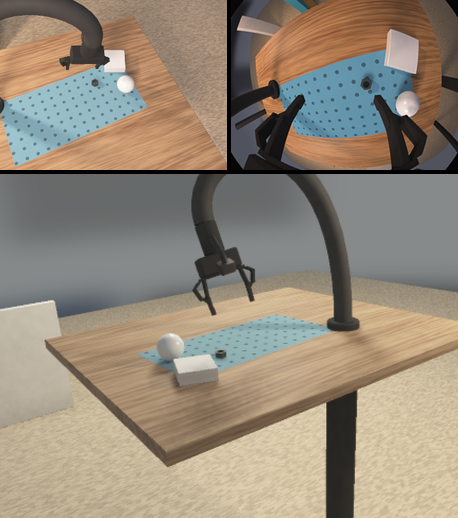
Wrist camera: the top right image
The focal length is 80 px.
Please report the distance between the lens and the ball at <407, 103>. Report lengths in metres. 0.138
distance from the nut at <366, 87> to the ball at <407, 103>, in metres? 0.108
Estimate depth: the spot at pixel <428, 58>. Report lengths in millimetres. 150
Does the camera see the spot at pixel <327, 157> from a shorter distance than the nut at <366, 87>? no
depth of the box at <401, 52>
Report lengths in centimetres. 14.5
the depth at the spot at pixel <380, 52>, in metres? 0.184
